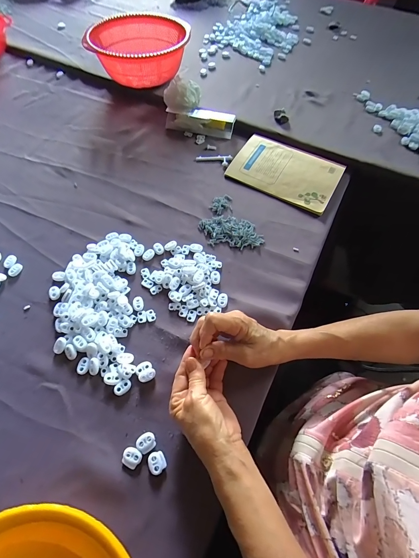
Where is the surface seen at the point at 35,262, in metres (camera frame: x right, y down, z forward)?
(-0.291, -0.028, 0.458)

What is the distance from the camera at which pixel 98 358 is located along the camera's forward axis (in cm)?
37.6

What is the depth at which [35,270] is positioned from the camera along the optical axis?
17.77 inches

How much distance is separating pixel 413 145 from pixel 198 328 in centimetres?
63.4

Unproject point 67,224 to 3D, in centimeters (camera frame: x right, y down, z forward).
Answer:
(-25.9, -10.0, 50.0)

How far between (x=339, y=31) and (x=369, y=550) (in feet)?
4.29

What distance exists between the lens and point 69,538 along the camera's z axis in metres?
0.27

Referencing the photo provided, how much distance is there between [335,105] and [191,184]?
44.9 cm

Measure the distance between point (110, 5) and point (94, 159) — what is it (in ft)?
2.74

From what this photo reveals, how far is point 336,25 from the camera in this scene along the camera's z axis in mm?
924

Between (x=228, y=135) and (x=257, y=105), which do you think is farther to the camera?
(x=257, y=105)

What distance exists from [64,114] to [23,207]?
0.30m

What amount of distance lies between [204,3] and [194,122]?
0.77 meters

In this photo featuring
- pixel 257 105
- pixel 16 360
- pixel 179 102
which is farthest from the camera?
pixel 257 105

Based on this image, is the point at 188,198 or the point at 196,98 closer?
the point at 188,198

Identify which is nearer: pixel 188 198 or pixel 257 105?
pixel 188 198

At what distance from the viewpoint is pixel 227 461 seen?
27.2cm

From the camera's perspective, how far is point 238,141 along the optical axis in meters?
0.63

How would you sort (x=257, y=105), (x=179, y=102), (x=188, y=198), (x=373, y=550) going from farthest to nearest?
(x=257, y=105) > (x=179, y=102) > (x=188, y=198) > (x=373, y=550)

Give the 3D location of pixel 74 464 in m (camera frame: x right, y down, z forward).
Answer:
(-0.159, 0.218, 0.322)

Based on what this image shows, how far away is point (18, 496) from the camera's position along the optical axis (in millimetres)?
308

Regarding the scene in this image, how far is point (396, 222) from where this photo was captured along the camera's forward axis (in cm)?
68.3

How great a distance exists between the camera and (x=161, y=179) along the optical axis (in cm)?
56.5
